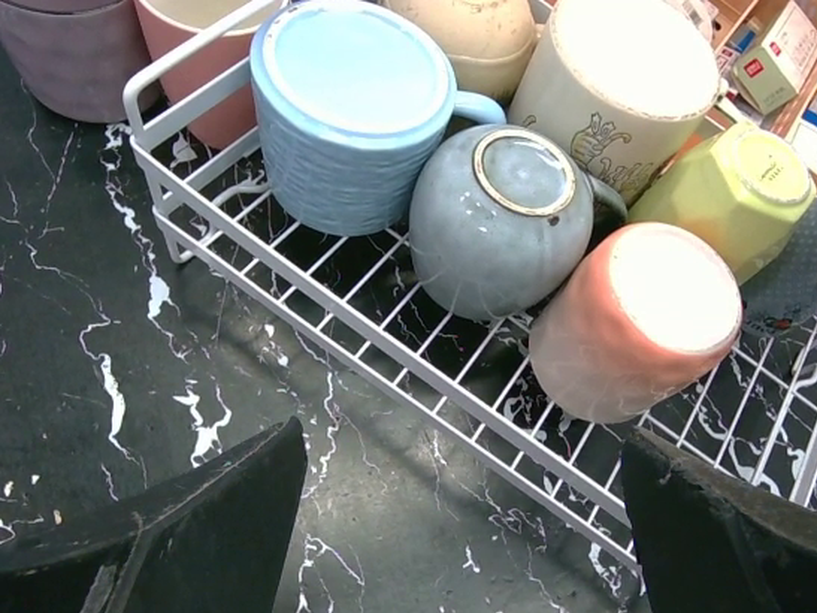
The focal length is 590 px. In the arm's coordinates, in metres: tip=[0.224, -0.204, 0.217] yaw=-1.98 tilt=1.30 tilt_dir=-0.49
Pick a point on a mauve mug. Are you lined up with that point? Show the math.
Mauve mug: at (75, 59)
Spot straight below the gripper: (362, 538)
Error right in the image ~ -0.190 m
Error up in the image ~ 0.250 m
Image right, in the arm's axes = (cos(yaw), sin(yaw)) = (cos(-1.98), sin(-1.98)) = (-0.398, -0.917)
Image up, in the arm's axes = (-sin(yaw), cos(yaw)) = (0.917, -0.398)
Move = error right * image right + error up * image up = -0.190 * (-0.398, -0.917) + 0.250 * (0.917, -0.398) = (0.305, 0.075) m
Target = tip + move = (0.224, -0.204) + (0.305, 0.075) = (0.529, -0.129) m
Distance to move = sqrt(0.305**2 + 0.075**2) = 0.314 m
Lined up (within 0.02 m)? 0.314 >= 0.02, so no
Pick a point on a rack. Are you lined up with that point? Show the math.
Rack: at (356, 290)
Spot straight below the gripper: (362, 538)
Error right in the image ~ -0.016 m
Error up in the image ~ 0.155 m
Image right, in the arm's axes = (cos(yaw), sin(yaw)) = (cos(-1.98), sin(-1.98)) = (-0.398, -0.917)
Image up, in the arm's axes = (-sin(yaw), cos(yaw)) = (0.917, -0.398)
Move = error right * image right + error up * image up = -0.016 * (-0.398, -0.917) + 0.155 * (0.917, -0.398) = (0.149, -0.047) m
Target = tip + move = (0.224, -0.204) + (0.149, -0.047) = (0.373, -0.251) m
Distance to move = sqrt(0.149**2 + (-0.047)**2) = 0.156 m
Lined up (within 0.02 m)? 0.156 >= 0.02, so no
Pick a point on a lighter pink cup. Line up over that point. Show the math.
Lighter pink cup: at (168, 26)
Spot straight below the gripper: (362, 538)
Error right in the image ~ -0.132 m
Error up in the image ~ 0.240 m
Image right, in the arm's axes = (cos(yaw), sin(yaw)) = (cos(-1.98), sin(-1.98)) = (-0.398, -0.917)
Image up, in the arm's axes = (-sin(yaw), cos(yaw)) = (0.917, -0.398)
Move = error right * image right + error up * image up = -0.132 * (-0.398, -0.917) + 0.240 * (0.917, -0.398) = (0.273, 0.026) m
Target = tip + move = (0.224, -0.204) + (0.273, 0.026) = (0.497, -0.178) m
Distance to move = sqrt(0.273**2 + 0.026**2) = 0.274 m
Lined up already (within 0.02 m)? 0.274 >= 0.02, so no
